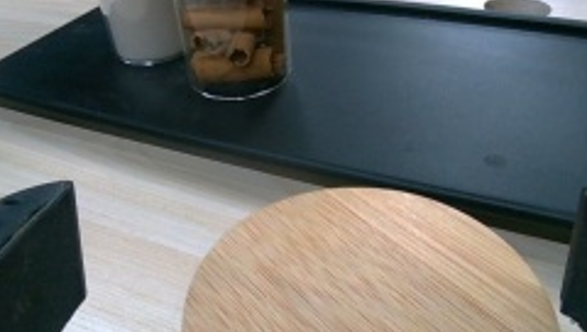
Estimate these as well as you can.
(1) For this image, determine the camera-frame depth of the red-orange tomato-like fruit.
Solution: red-orange tomato-like fruit not visible
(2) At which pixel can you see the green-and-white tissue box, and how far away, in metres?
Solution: not in this picture
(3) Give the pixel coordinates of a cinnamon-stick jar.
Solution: <231, 8>
